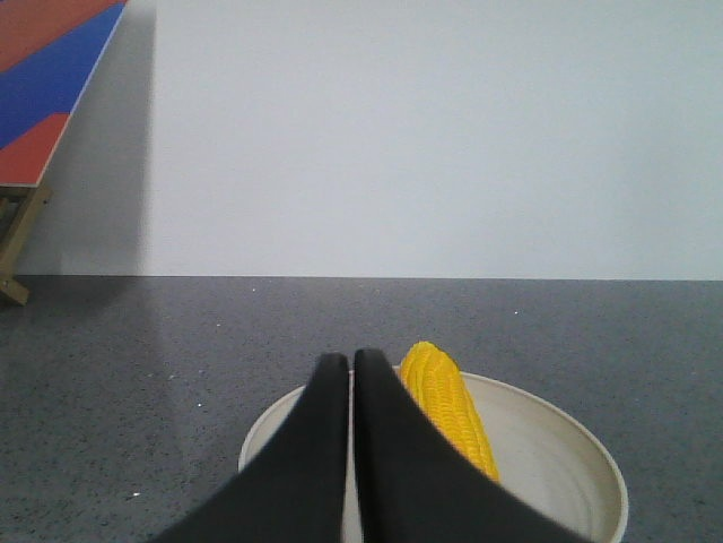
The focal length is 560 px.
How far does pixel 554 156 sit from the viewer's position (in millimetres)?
660

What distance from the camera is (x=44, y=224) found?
0.665 m

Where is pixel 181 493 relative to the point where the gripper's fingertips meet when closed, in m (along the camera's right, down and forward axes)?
(-0.090, 0.104, 0.186)

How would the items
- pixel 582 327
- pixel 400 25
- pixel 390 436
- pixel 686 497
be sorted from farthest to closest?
pixel 400 25
pixel 582 327
pixel 686 497
pixel 390 436

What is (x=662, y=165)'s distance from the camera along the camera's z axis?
0.666 m

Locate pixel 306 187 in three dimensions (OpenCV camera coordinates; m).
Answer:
(-0.048, -0.074, 0.670)

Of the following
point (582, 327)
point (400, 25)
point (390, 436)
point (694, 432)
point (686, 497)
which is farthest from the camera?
point (400, 25)

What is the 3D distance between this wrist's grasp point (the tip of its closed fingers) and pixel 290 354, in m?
0.355

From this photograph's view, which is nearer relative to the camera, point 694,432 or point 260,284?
point 694,432

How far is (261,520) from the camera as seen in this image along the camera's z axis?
6.4cm

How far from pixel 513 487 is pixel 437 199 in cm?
41.8

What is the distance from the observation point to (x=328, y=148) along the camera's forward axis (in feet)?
2.149

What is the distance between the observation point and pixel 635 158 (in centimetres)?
65.9

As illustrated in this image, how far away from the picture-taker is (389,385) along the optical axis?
0.103m

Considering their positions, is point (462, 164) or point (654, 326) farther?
point (462, 164)

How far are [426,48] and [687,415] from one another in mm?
435

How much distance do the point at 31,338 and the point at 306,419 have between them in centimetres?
48.2

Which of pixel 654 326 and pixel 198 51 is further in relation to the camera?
pixel 198 51

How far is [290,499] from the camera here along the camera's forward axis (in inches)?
2.72

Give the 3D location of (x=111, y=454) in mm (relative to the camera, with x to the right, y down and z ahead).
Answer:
(-141, 123, 335)

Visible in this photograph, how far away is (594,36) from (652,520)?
0.510 meters

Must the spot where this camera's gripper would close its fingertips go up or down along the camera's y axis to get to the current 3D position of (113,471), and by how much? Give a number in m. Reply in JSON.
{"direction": "down", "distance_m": 0.097}

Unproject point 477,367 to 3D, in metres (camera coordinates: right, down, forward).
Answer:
(0.107, 0.097, 0.452)

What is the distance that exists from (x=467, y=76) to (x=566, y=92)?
0.116 m

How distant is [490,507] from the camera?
0.066m

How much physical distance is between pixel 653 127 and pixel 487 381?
44.2cm

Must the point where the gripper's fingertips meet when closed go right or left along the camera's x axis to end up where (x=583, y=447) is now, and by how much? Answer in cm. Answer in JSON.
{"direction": "right", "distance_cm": 13.4}
